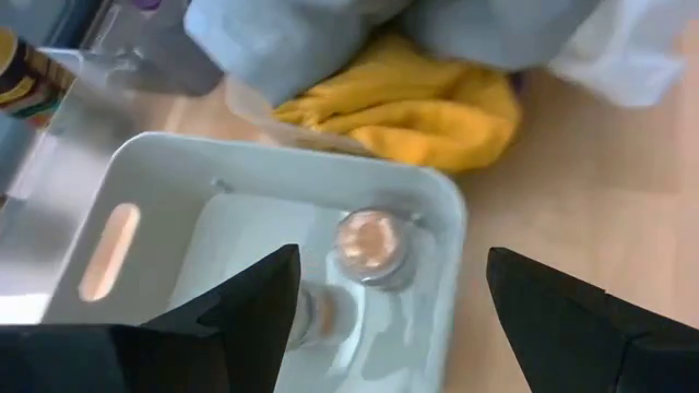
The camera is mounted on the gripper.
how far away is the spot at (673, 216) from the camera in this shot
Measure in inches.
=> 8.0 in
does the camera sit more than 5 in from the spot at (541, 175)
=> Yes
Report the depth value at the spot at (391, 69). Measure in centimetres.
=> 16.6 cm
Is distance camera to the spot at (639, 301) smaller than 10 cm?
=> No
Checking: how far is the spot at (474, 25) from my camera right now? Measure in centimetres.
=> 14.9 cm
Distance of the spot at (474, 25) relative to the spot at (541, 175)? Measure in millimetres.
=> 119 mm
